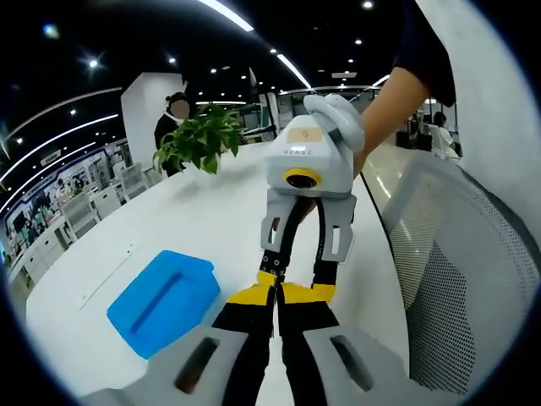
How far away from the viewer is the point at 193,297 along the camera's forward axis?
186 millimetres

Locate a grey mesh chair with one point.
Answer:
(461, 280)

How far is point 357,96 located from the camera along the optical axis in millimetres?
4620

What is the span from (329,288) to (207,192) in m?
0.61

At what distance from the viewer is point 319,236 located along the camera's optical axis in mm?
161

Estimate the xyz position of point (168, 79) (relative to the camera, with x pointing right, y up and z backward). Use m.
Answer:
(-2.099, 2.457, -2.441)

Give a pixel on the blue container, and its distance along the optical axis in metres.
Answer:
(162, 299), 0.221 metres

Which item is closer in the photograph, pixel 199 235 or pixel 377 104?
pixel 377 104

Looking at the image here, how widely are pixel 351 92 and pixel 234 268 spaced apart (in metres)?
6.27

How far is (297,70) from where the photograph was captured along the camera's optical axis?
3.98 m

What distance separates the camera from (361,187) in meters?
0.48

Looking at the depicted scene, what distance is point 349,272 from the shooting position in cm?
23.5

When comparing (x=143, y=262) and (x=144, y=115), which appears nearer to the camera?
(x=143, y=262)

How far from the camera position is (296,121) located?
0.13 m

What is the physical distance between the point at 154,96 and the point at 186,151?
300.1 centimetres

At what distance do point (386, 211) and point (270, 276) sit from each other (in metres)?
0.30

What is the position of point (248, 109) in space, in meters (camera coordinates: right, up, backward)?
(-0.771, 2.775, -4.716)

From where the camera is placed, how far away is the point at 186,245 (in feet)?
1.19

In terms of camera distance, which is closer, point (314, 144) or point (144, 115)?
point (314, 144)
